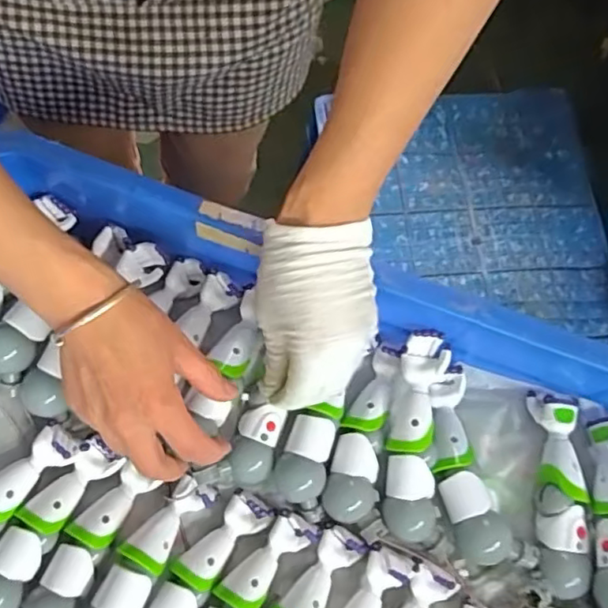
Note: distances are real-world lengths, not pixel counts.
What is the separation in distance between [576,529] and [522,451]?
6.2 centimetres

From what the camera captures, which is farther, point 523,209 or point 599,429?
point 523,209

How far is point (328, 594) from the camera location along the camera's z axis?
1.346 ft

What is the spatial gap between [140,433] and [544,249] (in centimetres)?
74.2

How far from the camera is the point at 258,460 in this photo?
429 mm

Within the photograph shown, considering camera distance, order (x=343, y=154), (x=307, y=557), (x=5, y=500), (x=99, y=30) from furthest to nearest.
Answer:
(x=99, y=30) → (x=307, y=557) → (x=5, y=500) → (x=343, y=154)

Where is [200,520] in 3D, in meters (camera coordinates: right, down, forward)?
(-0.077, 0.161, 0.434)

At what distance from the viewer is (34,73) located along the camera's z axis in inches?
21.97

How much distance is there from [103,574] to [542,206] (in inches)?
32.11

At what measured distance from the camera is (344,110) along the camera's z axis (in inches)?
12.95

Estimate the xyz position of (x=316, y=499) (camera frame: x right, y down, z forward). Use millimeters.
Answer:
(8, 142, 434)

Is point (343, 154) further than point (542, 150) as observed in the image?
No

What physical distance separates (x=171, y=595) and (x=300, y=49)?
487mm

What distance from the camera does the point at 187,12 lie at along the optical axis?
51.5 centimetres

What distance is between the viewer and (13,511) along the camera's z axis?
0.377 metres

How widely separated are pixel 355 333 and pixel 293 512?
0.504 feet

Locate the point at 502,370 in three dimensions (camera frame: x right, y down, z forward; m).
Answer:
(0.147, 0.052, 0.478)

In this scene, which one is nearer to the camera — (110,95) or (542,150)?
(110,95)

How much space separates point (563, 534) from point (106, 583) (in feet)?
1.005

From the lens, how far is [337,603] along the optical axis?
0.416 meters

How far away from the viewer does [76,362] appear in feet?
1.124

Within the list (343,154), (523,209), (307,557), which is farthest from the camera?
(523,209)

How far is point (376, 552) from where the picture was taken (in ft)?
1.374
